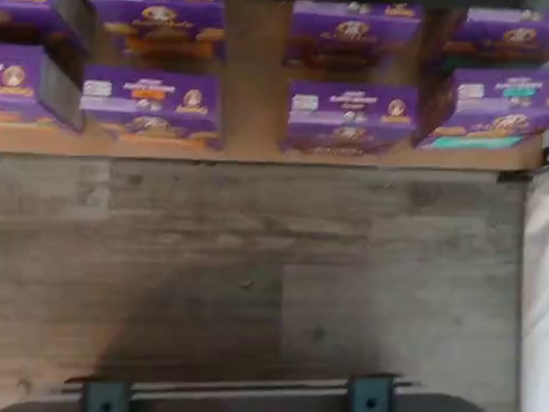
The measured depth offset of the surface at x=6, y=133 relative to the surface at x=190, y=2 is 18.2 cm.
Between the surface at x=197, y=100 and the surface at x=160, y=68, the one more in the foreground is the surface at x=197, y=100.
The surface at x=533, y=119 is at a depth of 76.7 cm.
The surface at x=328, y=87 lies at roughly 72.7 cm from the camera.
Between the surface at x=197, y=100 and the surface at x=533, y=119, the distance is 37.0 cm.
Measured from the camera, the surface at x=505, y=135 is 84.5 cm away.
